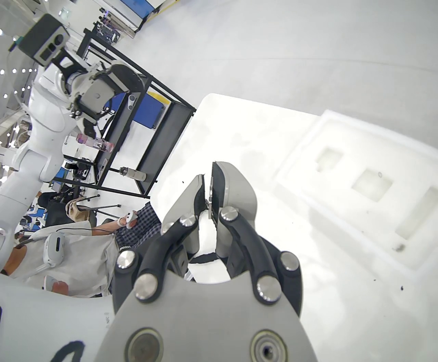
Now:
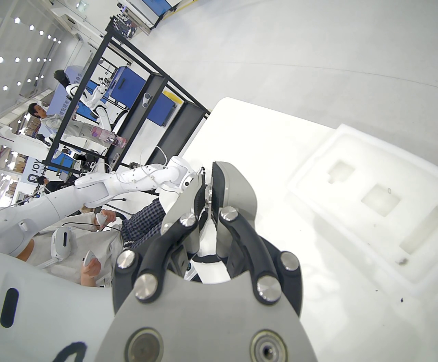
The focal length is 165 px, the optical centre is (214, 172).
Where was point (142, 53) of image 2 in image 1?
[124, 55]
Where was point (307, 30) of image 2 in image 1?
[290, 22]
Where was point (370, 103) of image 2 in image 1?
[357, 90]
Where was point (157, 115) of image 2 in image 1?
[146, 118]
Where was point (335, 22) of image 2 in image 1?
[318, 12]
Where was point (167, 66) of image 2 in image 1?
[153, 68]
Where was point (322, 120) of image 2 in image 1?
[311, 111]
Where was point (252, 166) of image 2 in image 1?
[240, 161]
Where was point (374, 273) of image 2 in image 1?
[371, 261]
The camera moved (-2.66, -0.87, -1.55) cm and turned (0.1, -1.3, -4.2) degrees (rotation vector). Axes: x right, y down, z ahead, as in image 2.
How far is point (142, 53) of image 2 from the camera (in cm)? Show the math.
Match in image 1: (124, 55)
Lens distortion: too large to triangulate
Depth ~ 84.4 cm
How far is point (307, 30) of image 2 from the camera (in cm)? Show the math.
Match in image 1: (290, 22)
Lens distortion: too large to triangulate
Depth ~ 133.5 cm
